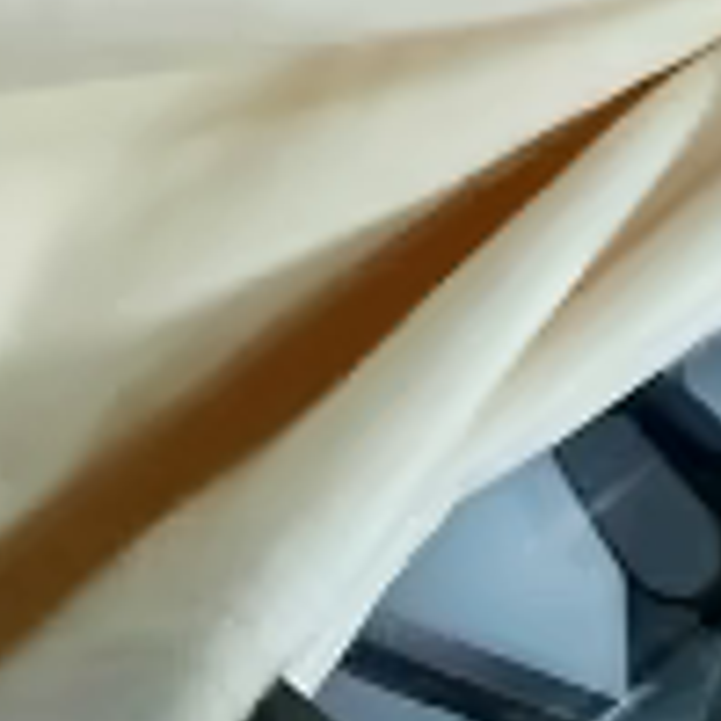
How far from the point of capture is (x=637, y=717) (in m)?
0.509

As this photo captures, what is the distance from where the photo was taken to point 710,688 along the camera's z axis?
1.786ft

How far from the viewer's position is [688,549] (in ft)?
1.563

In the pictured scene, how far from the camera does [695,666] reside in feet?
1.722
